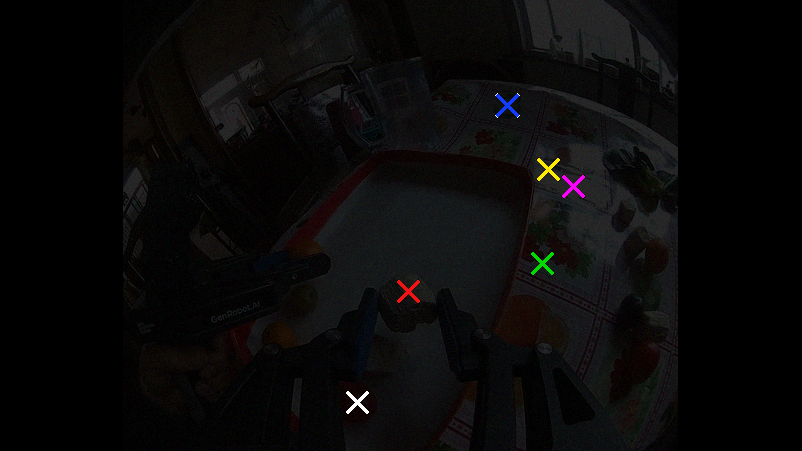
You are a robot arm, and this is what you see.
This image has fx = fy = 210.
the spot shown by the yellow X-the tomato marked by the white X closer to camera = the tomato marked by the white X
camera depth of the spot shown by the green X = 15 centimetres
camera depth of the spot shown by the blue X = 30 centimetres
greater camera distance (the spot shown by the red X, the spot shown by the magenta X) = the spot shown by the magenta X
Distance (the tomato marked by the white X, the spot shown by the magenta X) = 30 centimetres
